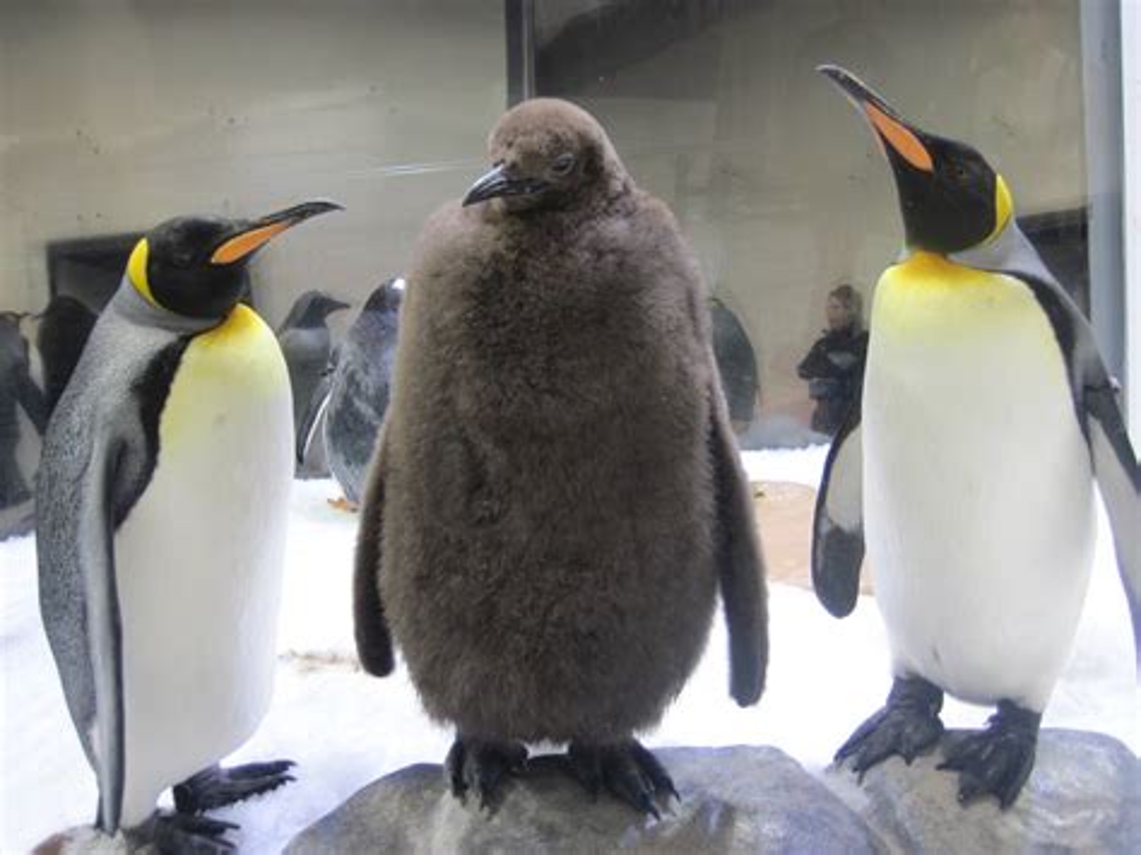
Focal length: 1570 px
- What's the z-distance of the point at x=858, y=249 from the camera?
- 2.59 m.
- Please determine how far apart the point at x=299, y=51 and the brown fluffy penguin chick at x=557, y=470 are.
- 1.11 m.
- Depth reading at the brown fluffy penguin chick at x=557, y=470?
- 1.75 m.
- Does the camera see the point at x=997, y=46 from a shorter distance than the point at x=542, y=581?
- No.
- depth from camera for the point at x=299, y=51
- 2.54 m.
